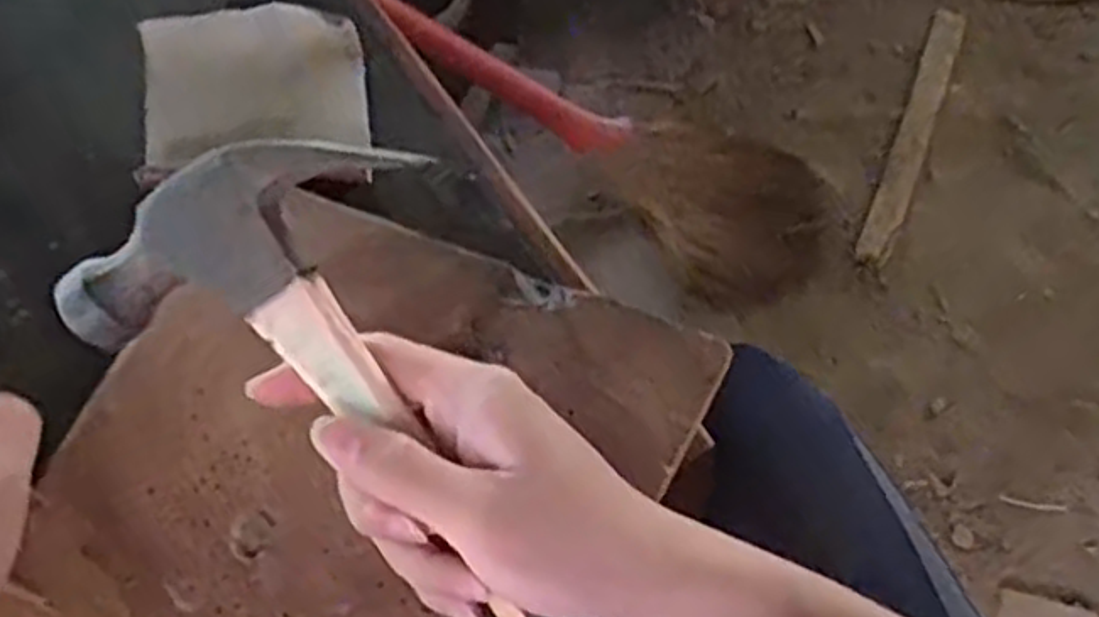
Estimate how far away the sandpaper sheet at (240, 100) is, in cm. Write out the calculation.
Opposite edges: (144, 94), (368, 94)
Physical size ≈ 10.5 cm
Size in pixels = 368 - 144 = 224 px
Focal length ≈ 1040 px
Depth = focal length * physical size / size in pixels = 1040 * 10.5 / 224 = 48.8 cm
